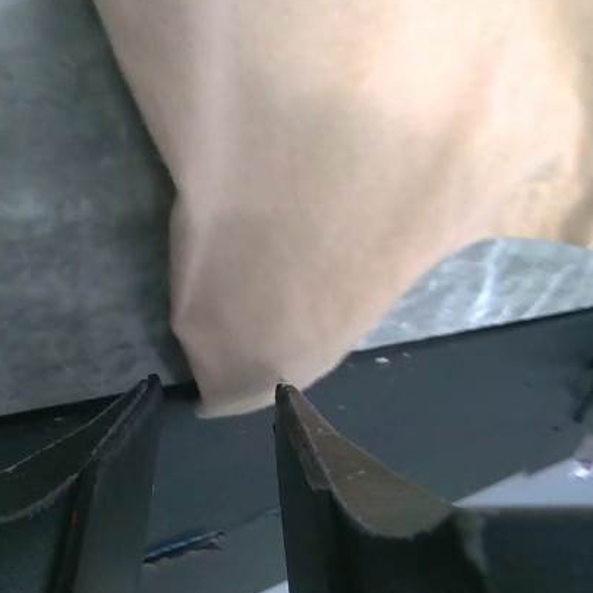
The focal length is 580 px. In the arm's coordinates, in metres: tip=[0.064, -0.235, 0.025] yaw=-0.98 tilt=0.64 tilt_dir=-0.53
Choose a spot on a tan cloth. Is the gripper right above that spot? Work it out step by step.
Tan cloth: at (356, 123)
Where the gripper would land: (197, 372)
Error right in the picture ≈ 0.051 m
Error up in the picture ≈ 0.057 m
Picture right, in the arm's axes = (cos(yaw), sin(yaw)) = (cos(-0.98), sin(-0.98)) = (0.557, -0.830)
Picture up, in the arm's axes = (-sin(yaw), cos(yaw)) = (0.830, 0.557)
Move = error right × picture right + error up × picture up = 0.051 × (0.557, -0.830) + 0.057 × (0.830, 0.557) = (0.076, -0.011) m
New position = tip + move = (0.064, -0.235) + (0.076, -0.011) = (0.140, -0.246) m
Distance to move = √(0.076² + (-0.011)²) = 0.077 m
Lined up (within 0.02 m)? 0.077 ≥ 0.02, so no
